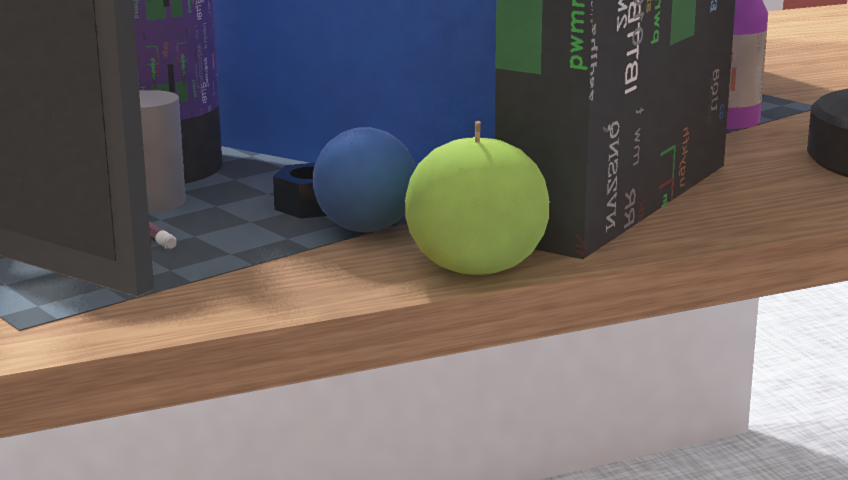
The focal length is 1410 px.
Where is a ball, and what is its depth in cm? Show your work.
Pixel: (363, 179)
Opposite edges: (349, 229), (374, 128)
Apparent size = sqrt((374 - 349)^2 + (229 - 128)^2) = 104 px
Real size ≈ 5.5 cm
Distance = focal length * real size / apparent size = 1410 * 5.5 / 104 = 74.6 cm
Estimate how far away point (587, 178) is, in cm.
71.3
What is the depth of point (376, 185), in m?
0.737
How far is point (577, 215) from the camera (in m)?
0.722
